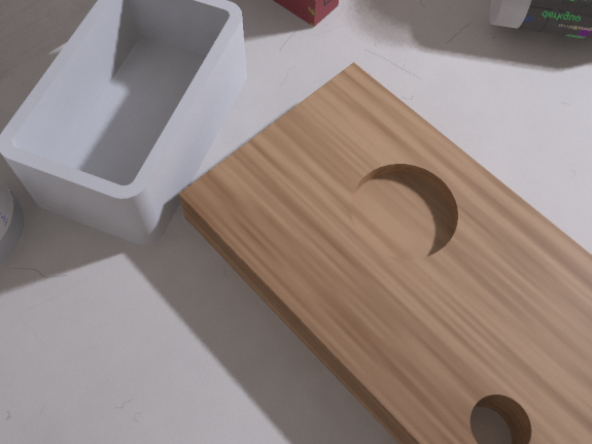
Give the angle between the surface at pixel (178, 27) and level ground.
Roughly 90 deg
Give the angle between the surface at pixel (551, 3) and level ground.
Roughly 63 deg
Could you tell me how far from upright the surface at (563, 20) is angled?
Roughly 4 deg
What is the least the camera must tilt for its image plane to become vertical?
Roughly 64 deg
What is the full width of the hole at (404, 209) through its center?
Roughly 51mm
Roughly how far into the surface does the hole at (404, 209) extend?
Roughly 8mm
